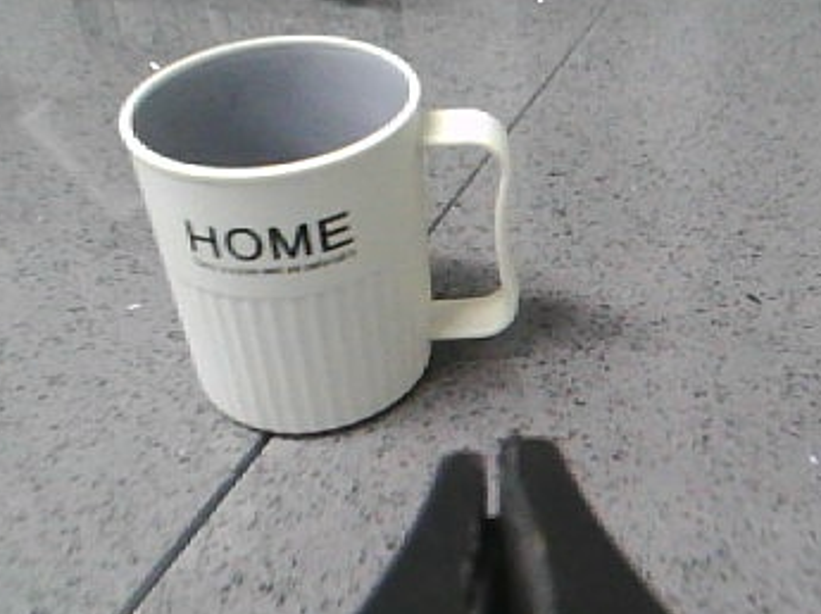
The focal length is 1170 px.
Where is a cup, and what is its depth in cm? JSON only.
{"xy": [270, 215], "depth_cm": 30.1}
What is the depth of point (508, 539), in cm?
9.4
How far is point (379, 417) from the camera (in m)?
0.356
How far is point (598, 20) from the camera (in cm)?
58.5
